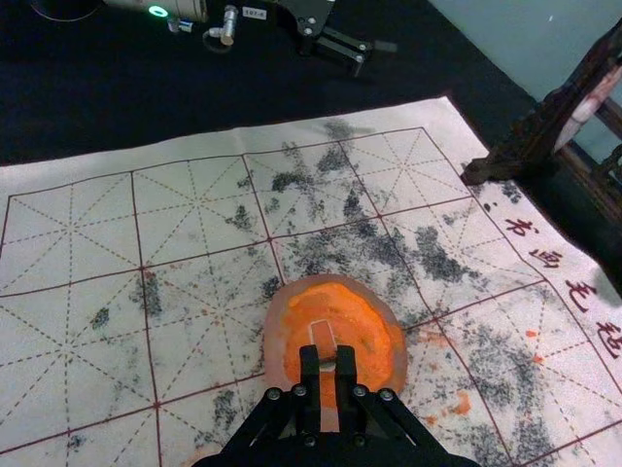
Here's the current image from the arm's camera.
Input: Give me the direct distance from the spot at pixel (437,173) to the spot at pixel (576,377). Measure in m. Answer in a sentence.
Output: It's about 0.199 m.
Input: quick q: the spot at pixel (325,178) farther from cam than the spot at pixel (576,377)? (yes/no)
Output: yes
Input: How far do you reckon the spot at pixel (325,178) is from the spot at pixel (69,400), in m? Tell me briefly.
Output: Just about 0.252 m.
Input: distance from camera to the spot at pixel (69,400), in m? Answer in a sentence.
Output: The camera is 0.229 m from the spot at pixel (69,400).
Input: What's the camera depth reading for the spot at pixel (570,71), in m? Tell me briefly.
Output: Roughly 0.407 m from the viewpoint.
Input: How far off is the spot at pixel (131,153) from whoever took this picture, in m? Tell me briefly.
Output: About 0.348 m.
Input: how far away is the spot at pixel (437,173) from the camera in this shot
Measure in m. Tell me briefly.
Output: 0.369 m from the camera.
